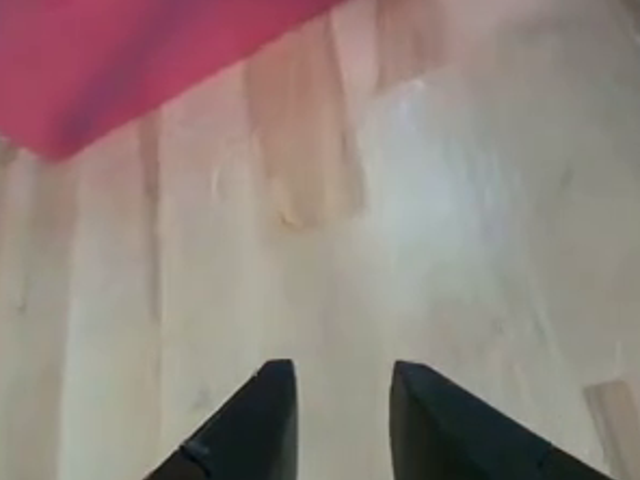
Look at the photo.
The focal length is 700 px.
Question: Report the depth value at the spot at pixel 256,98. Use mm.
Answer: About 295 mm.

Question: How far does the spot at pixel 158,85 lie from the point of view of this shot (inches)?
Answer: The spot at pixel 158,85 sits about 12.3 in away.

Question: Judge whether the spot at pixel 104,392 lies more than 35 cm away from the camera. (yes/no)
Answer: No

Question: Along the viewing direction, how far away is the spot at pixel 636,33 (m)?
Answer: I'd say 0.228 m.

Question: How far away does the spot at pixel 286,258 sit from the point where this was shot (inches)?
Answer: Somewhere near 9.7 in.

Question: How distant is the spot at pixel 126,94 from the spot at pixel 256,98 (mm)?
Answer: Looks like 62 mm.

